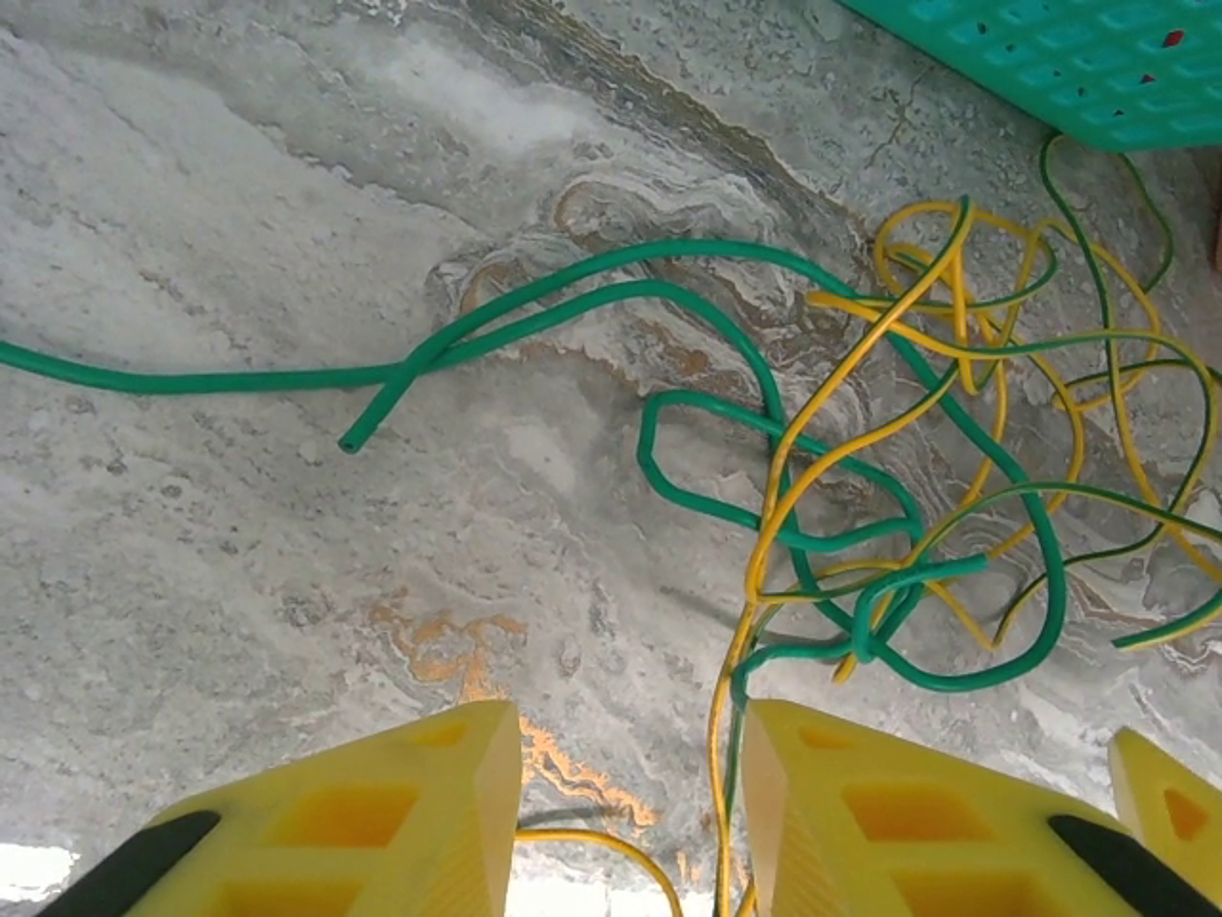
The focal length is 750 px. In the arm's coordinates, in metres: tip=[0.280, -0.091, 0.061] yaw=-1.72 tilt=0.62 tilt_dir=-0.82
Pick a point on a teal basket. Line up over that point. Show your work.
Teal basket: at (1121, 75)
Spot straight below the gripper: (524, 658)
Error right in the picture: about 0.115 m
Error up in the picture: about 0.114 m
Picture right, in the arm's axes = (cos(yaw), sin(yaw)) = (cos(-1.72), sin(-1.72)) = (-0.149, -0.989)
Picture up, in the arm's axes = (-sin(yaw), cos(yaw)) = (0.989, -0.149)
Move = error right * picture right + error up * picture up = 0.115 * (-0.149, -0.989) + 0.114 * (0.989, -0.149) = (0.096, -0.131) m
New position = tip + move = (0.280, -0.091) + (0.096, -0.131) = (0.376, -0.222) m
Length of the move = sqrt(0.096^2 + (-0.131)^2) = 0.162 m
Lined up before the move (within 0.02 m)? 0.162 >= 0.02, so no
